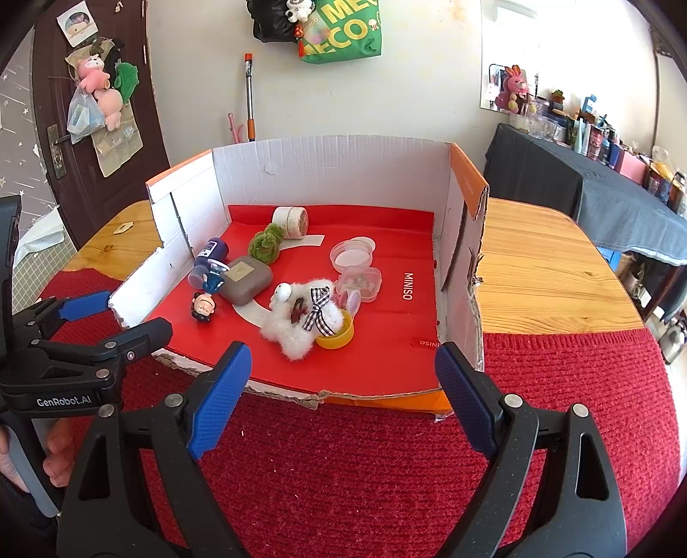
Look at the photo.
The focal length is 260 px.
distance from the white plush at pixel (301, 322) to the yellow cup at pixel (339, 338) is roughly 2.8 cm
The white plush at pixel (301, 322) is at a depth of 17.5 cm.
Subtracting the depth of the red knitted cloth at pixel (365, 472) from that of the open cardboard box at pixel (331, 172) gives 15.1 cm.
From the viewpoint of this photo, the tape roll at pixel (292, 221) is 27.0 cm away.
